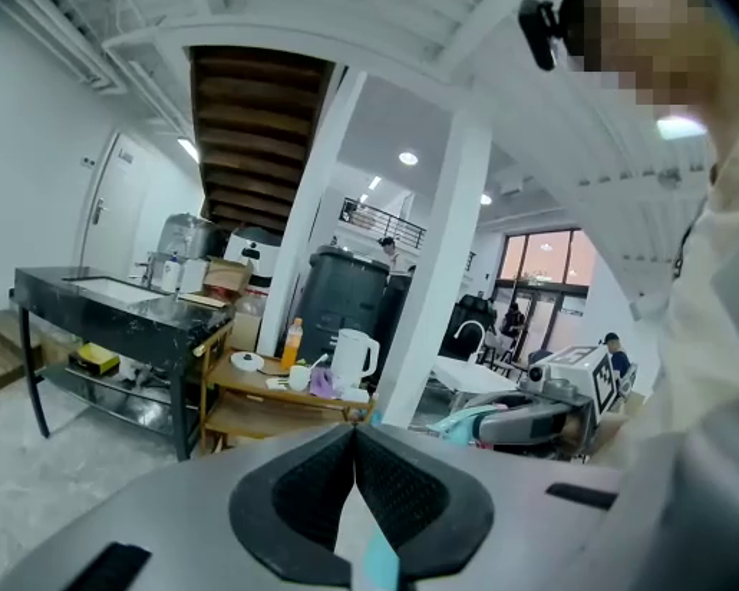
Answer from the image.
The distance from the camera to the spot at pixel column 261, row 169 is 206 centimeters.
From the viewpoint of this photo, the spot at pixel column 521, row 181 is 496 centimeters away.
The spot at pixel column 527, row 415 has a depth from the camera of 16 centimeters.
